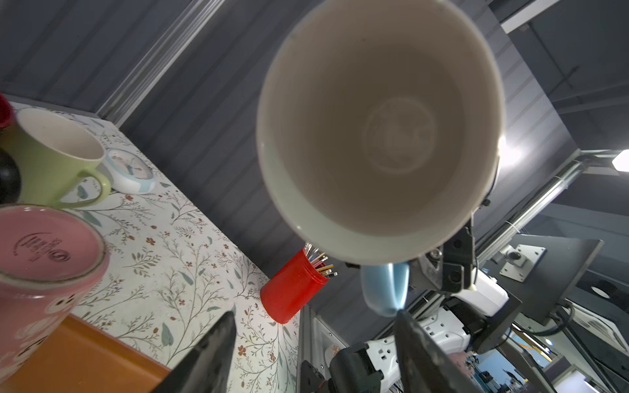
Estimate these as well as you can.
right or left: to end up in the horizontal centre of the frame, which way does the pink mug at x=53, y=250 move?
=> right
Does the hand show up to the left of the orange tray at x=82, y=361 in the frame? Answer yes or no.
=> No
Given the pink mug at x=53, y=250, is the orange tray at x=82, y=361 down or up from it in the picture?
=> down
